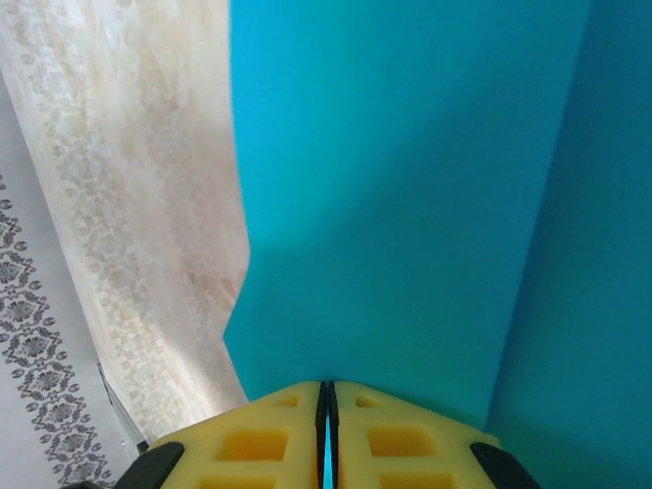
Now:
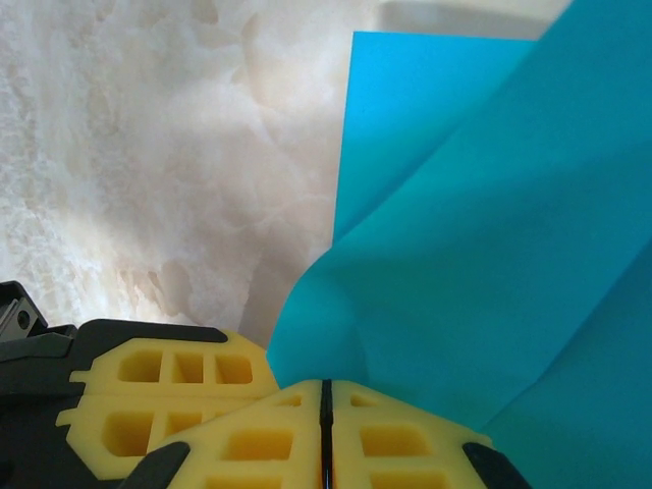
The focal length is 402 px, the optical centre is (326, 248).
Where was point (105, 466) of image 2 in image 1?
out of view
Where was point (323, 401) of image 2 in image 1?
on the gripper
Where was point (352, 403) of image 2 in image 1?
on the gripper
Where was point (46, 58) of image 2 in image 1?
[90, 26]
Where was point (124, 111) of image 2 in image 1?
[184, 82]
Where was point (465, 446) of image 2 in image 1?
on the gripper
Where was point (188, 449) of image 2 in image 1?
on the gripper
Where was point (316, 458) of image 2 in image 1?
on the gripper
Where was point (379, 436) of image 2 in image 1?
on the gripper
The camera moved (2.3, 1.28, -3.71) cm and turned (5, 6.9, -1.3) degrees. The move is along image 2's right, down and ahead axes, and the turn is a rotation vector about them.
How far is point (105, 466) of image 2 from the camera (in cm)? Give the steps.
Match in image 1: out of view, so can't triangulate
Estimated depth: about 8.1 cm
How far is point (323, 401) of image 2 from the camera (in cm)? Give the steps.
Match in image 1: it moves with the camera, so can't triangulate
Estimated depth: about 8.1 cm
